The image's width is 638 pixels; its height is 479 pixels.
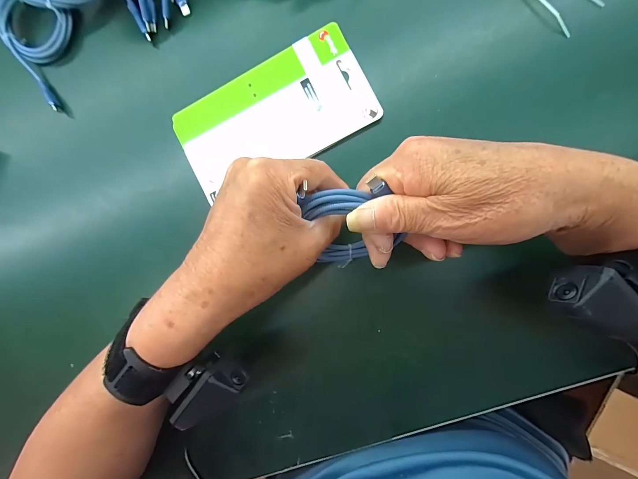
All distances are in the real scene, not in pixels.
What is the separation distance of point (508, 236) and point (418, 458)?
0.629 ft

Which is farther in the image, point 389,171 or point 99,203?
point 99,203

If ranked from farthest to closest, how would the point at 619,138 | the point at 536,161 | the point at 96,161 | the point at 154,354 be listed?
the point at 96,161 > the point at 619,138 > the point at 154,354 > the point at 536,161

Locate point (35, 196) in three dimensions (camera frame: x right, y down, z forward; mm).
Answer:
(-352, -53, 364)

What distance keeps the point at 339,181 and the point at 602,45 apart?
249 millimetres

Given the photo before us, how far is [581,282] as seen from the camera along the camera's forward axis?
164 mm

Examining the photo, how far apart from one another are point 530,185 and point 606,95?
0.184 m

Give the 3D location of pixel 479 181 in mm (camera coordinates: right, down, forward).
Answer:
(82, -30, 151)

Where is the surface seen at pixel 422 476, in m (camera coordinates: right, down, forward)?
(0.081, 0.184, 0.228)

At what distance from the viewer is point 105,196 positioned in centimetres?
44.9

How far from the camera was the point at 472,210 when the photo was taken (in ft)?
0.510

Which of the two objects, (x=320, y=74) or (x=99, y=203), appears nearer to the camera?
(x=320, y=74)

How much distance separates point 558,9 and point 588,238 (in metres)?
0.207

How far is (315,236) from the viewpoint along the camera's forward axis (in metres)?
0.197

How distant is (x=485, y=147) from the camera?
0.159 metres

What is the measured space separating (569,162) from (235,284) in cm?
19.0

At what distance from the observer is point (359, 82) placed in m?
0.265

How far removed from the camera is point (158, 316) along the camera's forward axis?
18.1 cm

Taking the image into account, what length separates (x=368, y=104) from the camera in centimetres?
26.2

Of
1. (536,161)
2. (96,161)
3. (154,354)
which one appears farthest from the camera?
(96,161)

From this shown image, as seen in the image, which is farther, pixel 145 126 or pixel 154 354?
pixel 145 126

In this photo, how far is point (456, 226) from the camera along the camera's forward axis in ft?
0.523

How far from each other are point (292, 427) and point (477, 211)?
24.9 centimetres
